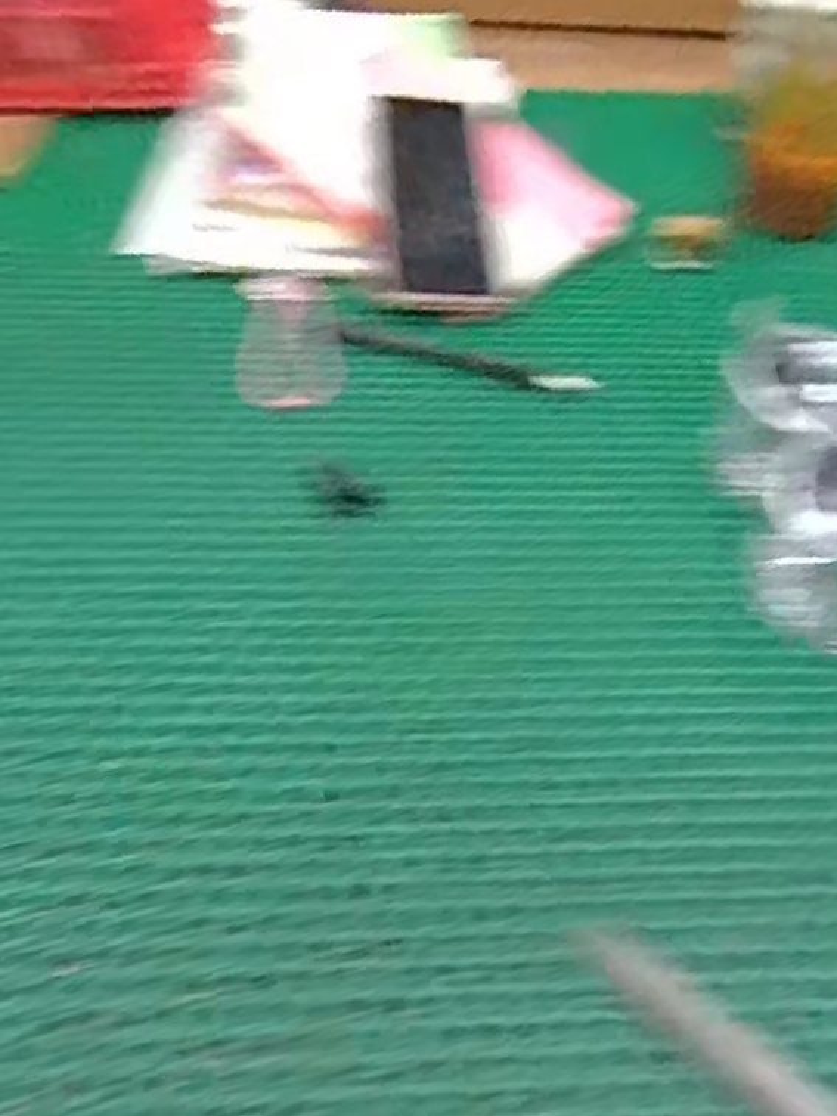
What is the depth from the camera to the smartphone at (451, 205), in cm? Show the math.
Opposite edges: (445, 100), (443, 315)
Actual size across the view ≈ 12.6 cm
Size in the image = √((445 - 443)² + (315 - 100)²) = 215 px
Focal length ≈ 1070 px
Distance from the camera = focal length × actual size / size in the image = 1070 × 12.6 / 215 = 62.7 cm
